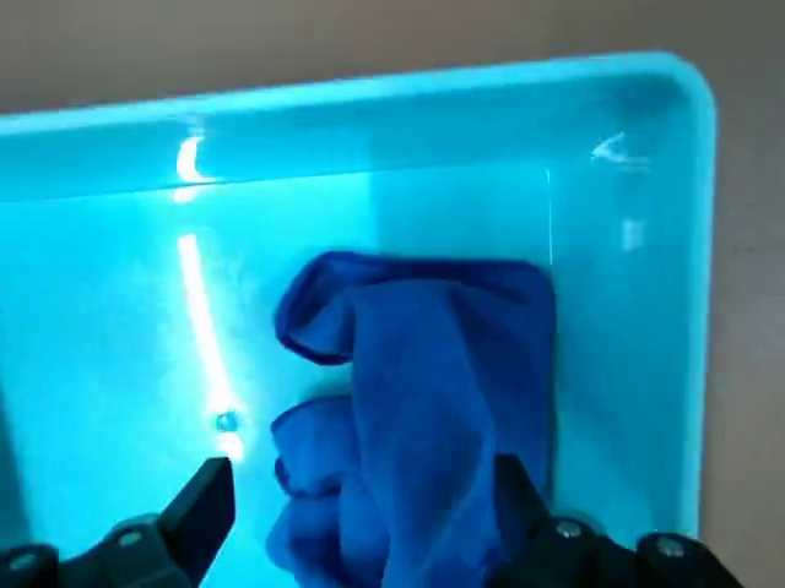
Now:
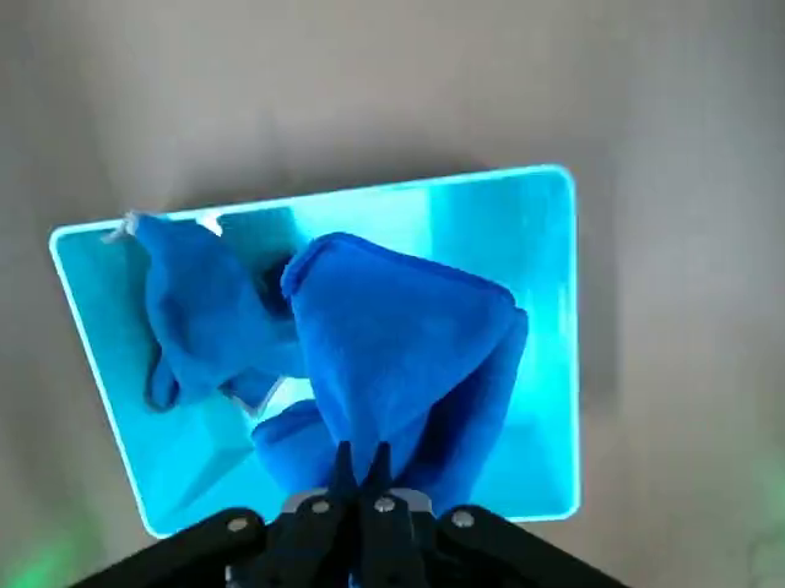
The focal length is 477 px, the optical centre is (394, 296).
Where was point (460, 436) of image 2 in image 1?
moved
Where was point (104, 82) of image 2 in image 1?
out of view
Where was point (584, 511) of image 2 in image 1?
out of view
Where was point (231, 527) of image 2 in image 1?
on the gripper
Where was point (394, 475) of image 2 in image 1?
on the gripper
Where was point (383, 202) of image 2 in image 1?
[292, 199]
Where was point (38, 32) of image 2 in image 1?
out of view
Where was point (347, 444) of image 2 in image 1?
on the gripper
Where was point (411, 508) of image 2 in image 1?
on the gripper
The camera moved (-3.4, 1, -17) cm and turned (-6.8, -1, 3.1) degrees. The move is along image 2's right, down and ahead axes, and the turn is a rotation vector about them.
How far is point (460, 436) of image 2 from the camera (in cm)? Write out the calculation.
Same point in image 1: it moved, so can't triangulate
Depth ≈ 17.0 cm
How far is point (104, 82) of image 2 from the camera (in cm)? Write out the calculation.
Same point in image 1: out of view, so can't triangulate
Depth ≈ 35.5 cm
